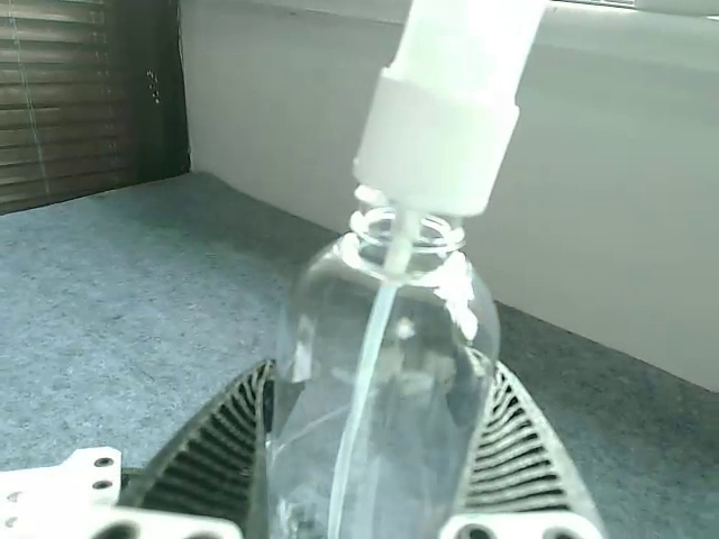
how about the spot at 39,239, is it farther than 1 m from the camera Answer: No
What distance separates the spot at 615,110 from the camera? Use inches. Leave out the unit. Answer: 17.1
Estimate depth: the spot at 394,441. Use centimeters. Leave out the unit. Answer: 9.9
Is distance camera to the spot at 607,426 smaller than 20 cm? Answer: No
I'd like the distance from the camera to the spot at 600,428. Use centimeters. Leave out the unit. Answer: 38.4
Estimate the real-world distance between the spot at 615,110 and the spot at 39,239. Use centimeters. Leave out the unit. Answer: 56.7
